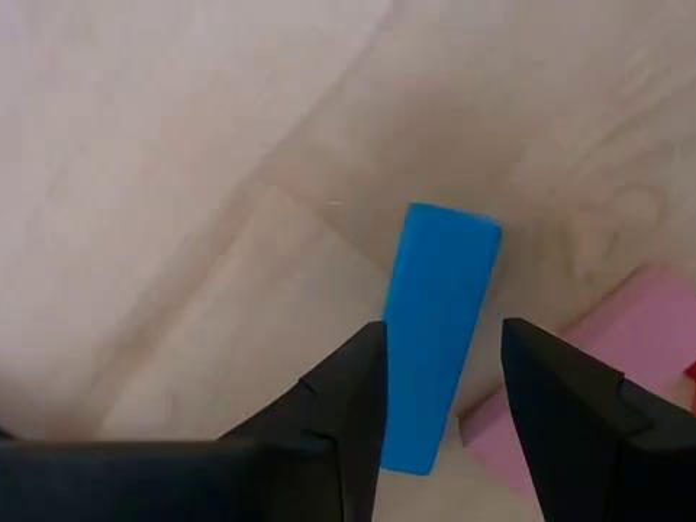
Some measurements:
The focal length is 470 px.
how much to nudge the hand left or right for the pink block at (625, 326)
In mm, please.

Right by 50 millimetres

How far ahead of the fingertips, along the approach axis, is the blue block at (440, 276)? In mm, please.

12 millimetres

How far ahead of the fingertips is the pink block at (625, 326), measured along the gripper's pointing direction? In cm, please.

1.3 centimetres

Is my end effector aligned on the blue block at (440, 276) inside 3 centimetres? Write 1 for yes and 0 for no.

1

